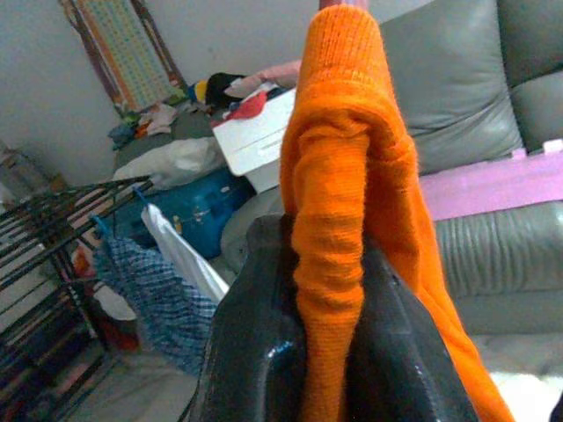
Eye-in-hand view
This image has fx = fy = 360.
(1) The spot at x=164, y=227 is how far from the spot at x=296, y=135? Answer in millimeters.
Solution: ~877 millimeters.
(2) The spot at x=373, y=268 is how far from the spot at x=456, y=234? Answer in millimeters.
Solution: ~925 millimeters.
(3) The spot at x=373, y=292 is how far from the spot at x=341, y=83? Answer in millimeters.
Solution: ~38 millimeters.
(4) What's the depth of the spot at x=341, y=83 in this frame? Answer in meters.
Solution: ~0.064 meters.
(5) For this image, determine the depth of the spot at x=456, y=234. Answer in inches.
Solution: ~35.1 inches.
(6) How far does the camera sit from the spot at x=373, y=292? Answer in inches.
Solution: ~2.5 inches.
